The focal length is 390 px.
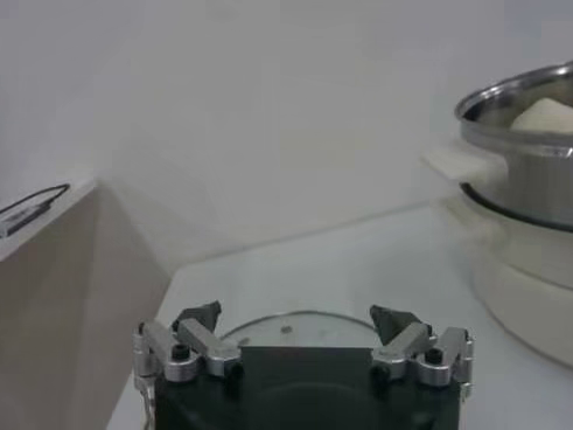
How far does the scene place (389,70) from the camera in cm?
60.1

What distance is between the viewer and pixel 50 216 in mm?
520

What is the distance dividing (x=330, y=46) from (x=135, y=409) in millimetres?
558

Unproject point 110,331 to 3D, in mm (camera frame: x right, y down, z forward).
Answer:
(-372, 244, 800)

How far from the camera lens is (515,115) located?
435 mm

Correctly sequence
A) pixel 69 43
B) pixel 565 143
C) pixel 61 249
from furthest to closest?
pixel 61 249
pixel 69 43
pixel 565 143

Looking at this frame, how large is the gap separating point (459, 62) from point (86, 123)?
0.607 metres

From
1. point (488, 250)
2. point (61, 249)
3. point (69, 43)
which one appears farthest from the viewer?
point (61, 249)

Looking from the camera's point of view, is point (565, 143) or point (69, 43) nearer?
point (565, 143)

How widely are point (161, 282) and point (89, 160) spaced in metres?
0.263

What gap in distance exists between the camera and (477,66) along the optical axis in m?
0.598

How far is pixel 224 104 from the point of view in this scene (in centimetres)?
62.1

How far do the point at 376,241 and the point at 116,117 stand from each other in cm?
47.2

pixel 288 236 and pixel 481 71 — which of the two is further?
pixel 288 236

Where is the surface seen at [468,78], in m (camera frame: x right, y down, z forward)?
(0.287, -0.214, 0.606)

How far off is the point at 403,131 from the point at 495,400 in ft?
1.399

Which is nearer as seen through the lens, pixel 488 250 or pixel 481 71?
pixel 488 250

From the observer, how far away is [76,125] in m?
0.632

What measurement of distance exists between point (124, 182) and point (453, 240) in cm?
55.2

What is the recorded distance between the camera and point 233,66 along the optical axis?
59.7 centimetres

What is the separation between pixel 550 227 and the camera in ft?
0.952

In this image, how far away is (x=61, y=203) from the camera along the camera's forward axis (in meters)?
0.555

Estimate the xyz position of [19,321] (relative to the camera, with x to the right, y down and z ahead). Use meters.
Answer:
(-0.559, 0.223, 0.787)
